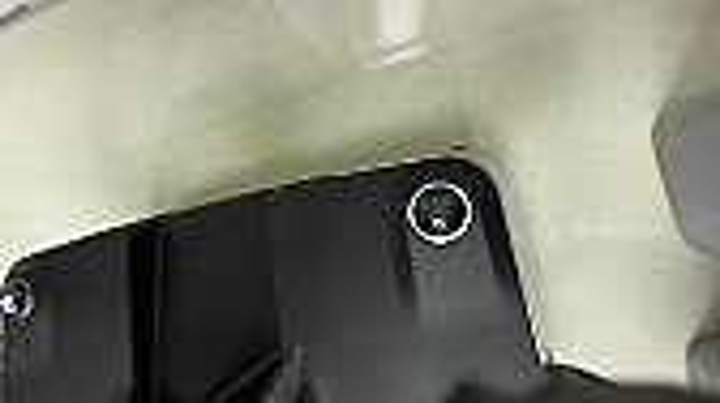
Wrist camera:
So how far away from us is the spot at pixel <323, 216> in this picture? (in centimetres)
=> 39.0 centimetres or so.
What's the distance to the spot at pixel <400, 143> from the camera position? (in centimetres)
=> 66.4 centimetres or so.
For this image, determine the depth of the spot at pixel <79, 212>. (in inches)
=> Maybe 33.7 inches.
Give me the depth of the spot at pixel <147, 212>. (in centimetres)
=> Somewhere near 79.8 centimetres.
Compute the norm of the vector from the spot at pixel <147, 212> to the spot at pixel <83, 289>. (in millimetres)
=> approx 354 millimetres
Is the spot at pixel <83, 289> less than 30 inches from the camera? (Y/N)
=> Y
